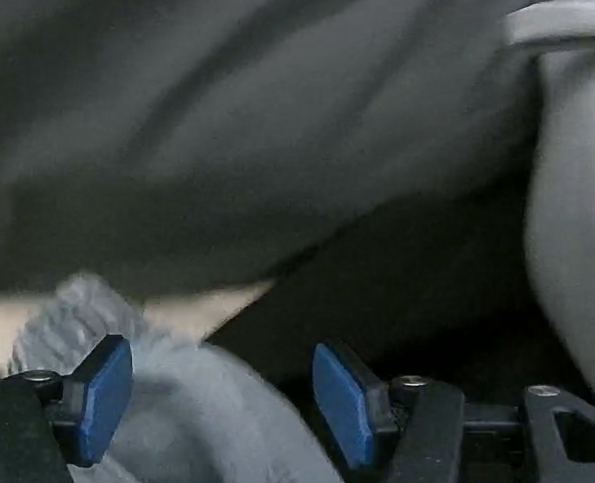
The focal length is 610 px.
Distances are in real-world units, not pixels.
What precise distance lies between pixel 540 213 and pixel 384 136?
66 mm

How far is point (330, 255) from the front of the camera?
255mm

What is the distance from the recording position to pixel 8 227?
267 mm

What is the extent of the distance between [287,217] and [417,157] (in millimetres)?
60

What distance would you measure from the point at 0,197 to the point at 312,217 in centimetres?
14.3

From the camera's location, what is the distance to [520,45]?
19.5cm

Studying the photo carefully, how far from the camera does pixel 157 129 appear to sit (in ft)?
0.738

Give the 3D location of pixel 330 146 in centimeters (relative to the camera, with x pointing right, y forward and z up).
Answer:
(1.3, 22.5, 3.6)

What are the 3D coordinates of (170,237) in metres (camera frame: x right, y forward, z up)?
(-0.057, 0.268, 0.002)

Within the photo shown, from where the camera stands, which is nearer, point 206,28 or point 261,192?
point 206,28

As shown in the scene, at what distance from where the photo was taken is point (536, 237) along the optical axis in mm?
217

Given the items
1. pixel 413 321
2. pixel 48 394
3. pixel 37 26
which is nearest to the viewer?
pixel 48 394

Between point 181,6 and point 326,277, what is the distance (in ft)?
0.410

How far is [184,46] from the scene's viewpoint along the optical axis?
8.16 inches

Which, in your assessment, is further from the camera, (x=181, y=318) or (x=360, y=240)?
(x=181, y=318)

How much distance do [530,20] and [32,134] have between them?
0.656ft

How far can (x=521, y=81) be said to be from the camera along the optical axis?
0.212 m

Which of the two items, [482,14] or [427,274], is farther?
[427,274]

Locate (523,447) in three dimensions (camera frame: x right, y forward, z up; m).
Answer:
(0.034, 0.081, -0.030)

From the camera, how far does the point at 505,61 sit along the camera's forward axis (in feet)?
0.679

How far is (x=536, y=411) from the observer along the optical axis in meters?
0.083

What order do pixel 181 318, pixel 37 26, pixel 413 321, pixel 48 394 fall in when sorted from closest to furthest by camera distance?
pixel 48 394 → pixel 37 26 → pixel 413 321 → pixel 181 318

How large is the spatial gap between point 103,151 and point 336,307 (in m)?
0.115
